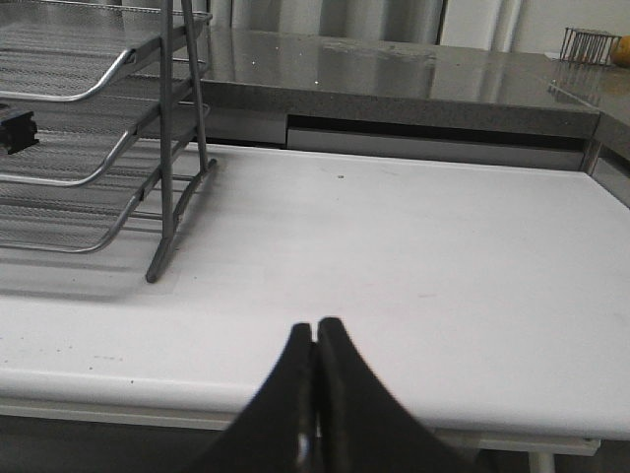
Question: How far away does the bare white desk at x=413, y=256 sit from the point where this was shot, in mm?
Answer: Close to 496 millimeters.

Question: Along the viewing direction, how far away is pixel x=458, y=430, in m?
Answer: It's 0.335 meters away.

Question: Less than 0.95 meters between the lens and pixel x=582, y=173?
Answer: yes

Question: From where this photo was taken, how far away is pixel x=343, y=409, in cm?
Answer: Estimated at 7.6 centimeters.

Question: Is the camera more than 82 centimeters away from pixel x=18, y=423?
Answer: no

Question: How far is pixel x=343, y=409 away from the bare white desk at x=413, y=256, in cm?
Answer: Best guess: 43.2 centimeters.

